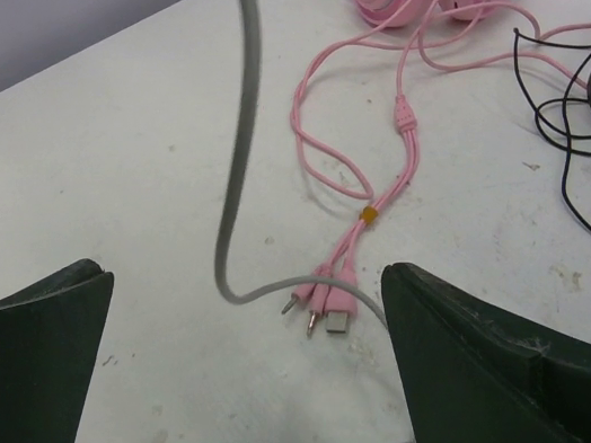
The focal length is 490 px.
Please tell me the depth of pixel [54, 415] as seen from the camera. Measure in m.
Depth: 0.106 m.
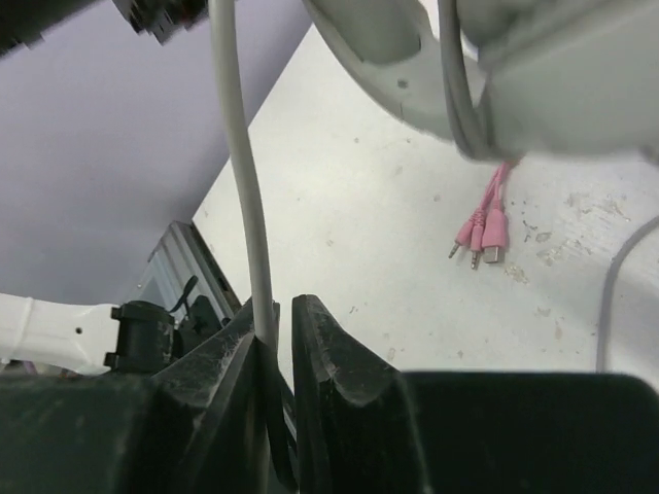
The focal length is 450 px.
Please tell me the depth of pixel [383, 137] as seen from the camera. Measure in m.
Depth: 0.478 m.
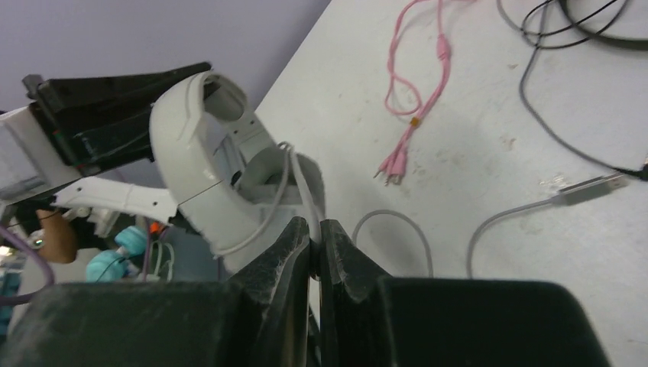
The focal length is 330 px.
Please tell me the depth of pixel [500, 218] as seen from the camera. Measure in m.
Depth: 0.349 m.
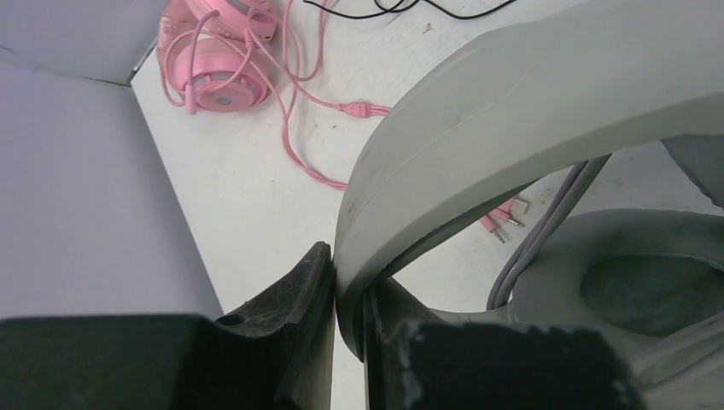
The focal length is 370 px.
Please tell me the depth of pixel [510, 145] as seen from the camera. Measure in m.
Depth: 0.071 m.
